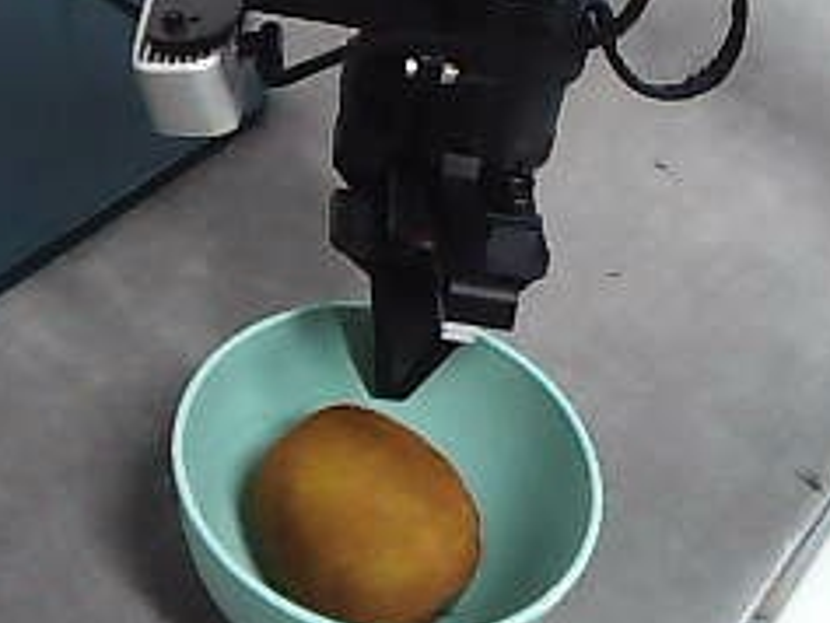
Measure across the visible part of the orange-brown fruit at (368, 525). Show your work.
Actual span ≈ 6.8 cm
Opposite edges: (263, 455), (464, 589)
Span in pixels = sqrt((464 - 263)^2 + (589 - 455)^2) = 242 px
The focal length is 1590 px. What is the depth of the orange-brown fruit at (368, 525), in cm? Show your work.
Depth = focal length * actual span / span in pixels = 1590 * 6.8 / 242 = 44.7 cm
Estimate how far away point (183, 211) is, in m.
0.574
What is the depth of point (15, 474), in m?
0.474
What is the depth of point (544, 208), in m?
0.619
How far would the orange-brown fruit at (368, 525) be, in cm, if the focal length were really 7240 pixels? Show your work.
Depth = focal length * actual span / span in pixels = 7240 * 6.8 / 242 = 203.4 cm
